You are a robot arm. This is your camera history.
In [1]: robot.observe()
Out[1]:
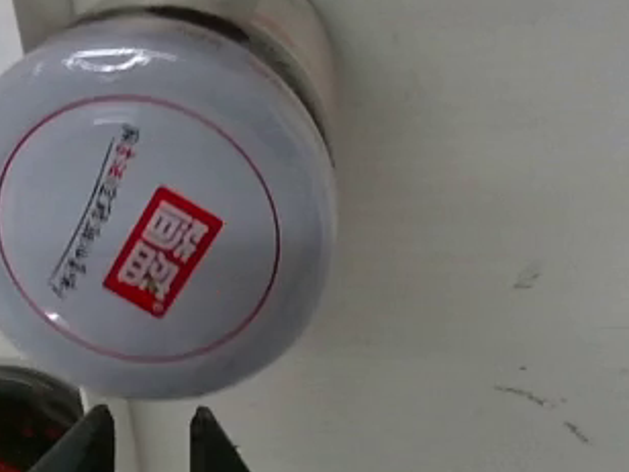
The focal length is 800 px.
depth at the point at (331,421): 25.0 centimeters
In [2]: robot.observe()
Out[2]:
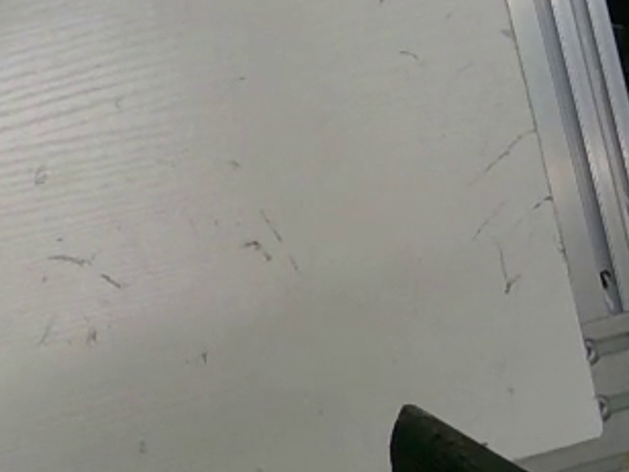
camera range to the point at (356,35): 39.2 centimeters
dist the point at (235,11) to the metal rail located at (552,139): 17.0 centimeters
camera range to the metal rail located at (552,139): 42.8 centimeters
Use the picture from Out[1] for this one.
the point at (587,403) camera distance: 24.5 centimeters
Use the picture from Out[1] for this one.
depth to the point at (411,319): 23.4 centimeters
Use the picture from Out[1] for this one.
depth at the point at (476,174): 21.5 centimeters
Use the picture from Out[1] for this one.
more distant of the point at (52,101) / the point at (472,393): the point at (472,393)
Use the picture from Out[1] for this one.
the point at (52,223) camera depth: 12.0 centimeters
